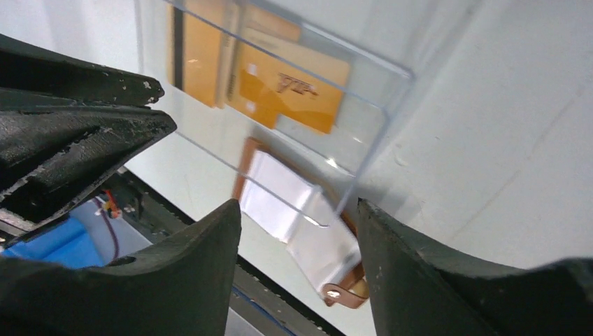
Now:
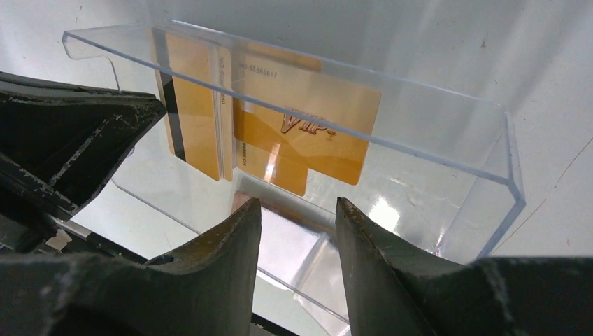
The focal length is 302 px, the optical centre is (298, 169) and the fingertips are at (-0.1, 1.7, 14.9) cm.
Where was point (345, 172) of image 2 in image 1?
[321, 123]
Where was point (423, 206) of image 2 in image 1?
[408, 168]
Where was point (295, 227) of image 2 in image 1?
[293, 176]
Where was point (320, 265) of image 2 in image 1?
[313, 213]
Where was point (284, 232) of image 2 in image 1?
[284, 179]
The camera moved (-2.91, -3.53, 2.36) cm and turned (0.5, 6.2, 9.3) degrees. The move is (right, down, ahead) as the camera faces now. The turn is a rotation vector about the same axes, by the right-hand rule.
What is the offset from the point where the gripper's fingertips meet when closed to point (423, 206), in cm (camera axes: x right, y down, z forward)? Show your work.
In image 1: (408, 168)
Lens distortion: small
With the camera's turn undone = (408, 168) rotated by (-0.5, -6.2, -9.3) degrees = (371, 156)
Shift in x = 371 − 423 = -52 px
Pixels from centre = 371 − 298 = 73 px
Depth = (focal length × move right − pixels from centre × move ahead) ÷ shift = (302 × (-2.91) − 73 × 2.36) ÷ (-52) = (-878.82 − 172.28) ÷ (-52) = -1051.1 ÷ (-52) = 20.2 cm
Right of the camera = (x − centre x) × depth ÷ focal length = (423 − 298) × 20.2 ÷ 302 = 8.4 cm
Down from the camera = (y − centre y) × depth ÷ focal length = (206 − 169) × 20.2 ÷ 302 = 2.5 cm
From the fingertips = (right, down, depth) − fingertips = (8.4, 2.5, 20.2) − (-0.1, 1.7, 14.9) = (8.5, 0.8, 5.3) cm
Between the fingers? no
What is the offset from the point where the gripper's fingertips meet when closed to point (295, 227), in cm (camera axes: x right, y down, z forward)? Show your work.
In image 1: (293, 176)
Lens distortion: small
With the camera's turn undone = (293, 176) rotated by (-0.5, -6.2, -9.3) degrees = (262, 182)
Shift in y = 182 − 227 = -45 px
Pixels from centre = 182 − 169 = 13 px
Depth = (focal length × move down − pixels from centre × move ahead) ÷ shift = (302 × (-3.53) − 13 × 2.36) ÷ (-45) = (-1066.06 − 30.68) ÷ (-45) = -1096.74 ÷ (-45) = 24.4 cm
Right of the camera = (x − centre x) × depth ÷ focal length = (295 − 298) × 24.4 ÷ 302 = -0.2 cm
Down from the camera = (y − centre y) × depth ÷ focal length = (227 − 169) × 24.4 ÷ 302 = 4.7 cm
From the fingertips = (right, down, depth) − fingertips = (-0.2, 4.7, 24.4) − (-0.1, 1.7, 14.9) = (-0.1, 3.0, 9.5) cm
Between the fingers? no
